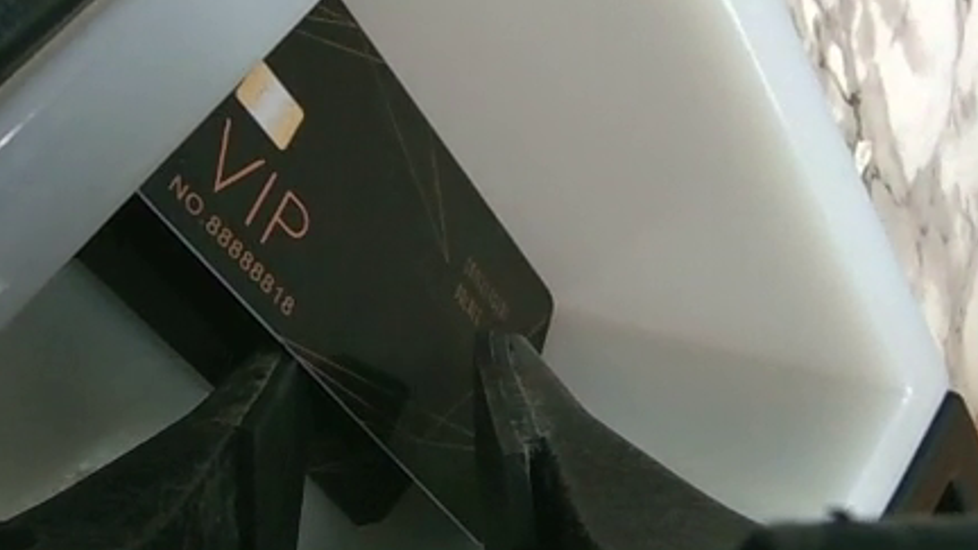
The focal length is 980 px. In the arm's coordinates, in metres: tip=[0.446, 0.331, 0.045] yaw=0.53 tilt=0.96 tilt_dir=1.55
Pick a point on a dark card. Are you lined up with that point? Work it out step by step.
Dark card: pixel (315, 198)
Where the gripper would land if lowered vertically: (367, 341)
Error right in the image ≈ -0.008 m
Error up in the image ≈ 0.023 m
Image right, in the arm's axes = (cos(yaw), sin(yaw)) = (cos(0.53), sin(0.53)) = (0.863, 0.506)
Image up, in the arm's axes = (-sin(yaw), cos(yaw)) = (-0.506, 0.863)
Move = error right × image right + error up × image up = -0.008 × (0.863, 0.506) + 0.023 × (-0.506, 0.863) = (-0.019, 0.016) m
New position = tip + move = (0.446, 0.331) + (-0.019, 0.016) = (0.427, 0.347) m
Length of the move = √((-0.019)² + 0.016²) = 0.025 m
Lined up (within 0.02 m)? 0.025 ≥ 0.02, so no
